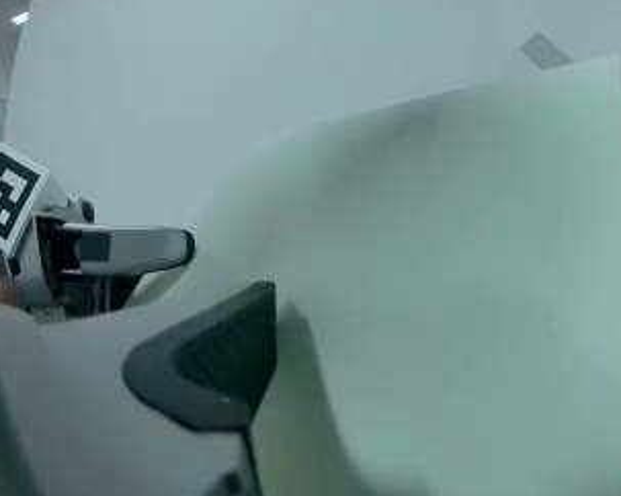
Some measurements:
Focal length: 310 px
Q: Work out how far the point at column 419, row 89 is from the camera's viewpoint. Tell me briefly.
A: About 82.0 centimetres.
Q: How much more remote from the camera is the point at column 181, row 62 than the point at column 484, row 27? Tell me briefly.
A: Depth difference is 27.0 centimetres.
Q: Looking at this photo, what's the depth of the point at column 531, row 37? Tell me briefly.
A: I'd say 61.5 centimetres.
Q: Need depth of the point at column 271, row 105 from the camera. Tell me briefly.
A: 93.8 centimetres.
